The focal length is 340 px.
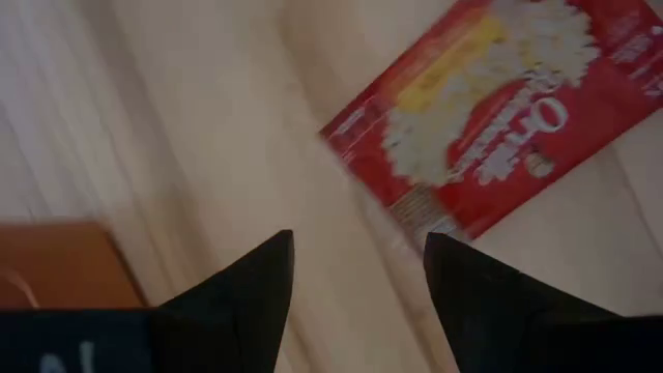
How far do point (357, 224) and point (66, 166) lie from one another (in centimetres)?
24.6

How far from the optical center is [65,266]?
220mm

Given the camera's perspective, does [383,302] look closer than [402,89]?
No

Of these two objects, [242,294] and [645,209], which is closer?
[242,294]

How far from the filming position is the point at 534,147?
0.18 metres

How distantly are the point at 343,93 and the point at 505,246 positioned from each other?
134 millimetres

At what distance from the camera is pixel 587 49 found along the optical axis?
0.17 metres

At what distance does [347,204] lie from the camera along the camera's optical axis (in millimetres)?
218

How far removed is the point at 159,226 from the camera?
0.26 metres

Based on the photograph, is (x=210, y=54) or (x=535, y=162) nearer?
(x=535, y=162)

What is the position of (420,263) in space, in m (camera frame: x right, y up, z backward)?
(0.054, -0.046, -0.210)

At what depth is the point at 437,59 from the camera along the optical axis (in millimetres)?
184

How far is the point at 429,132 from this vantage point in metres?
0.19

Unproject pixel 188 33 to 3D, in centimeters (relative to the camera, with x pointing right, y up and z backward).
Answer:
(-10.3, 11.0, -23.4)

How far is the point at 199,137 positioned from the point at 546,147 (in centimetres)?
21.9

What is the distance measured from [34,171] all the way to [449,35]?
13.41 inches

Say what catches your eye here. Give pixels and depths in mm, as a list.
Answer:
- red bag (497, 114): 179 mm

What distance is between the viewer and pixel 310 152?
0.724 ft
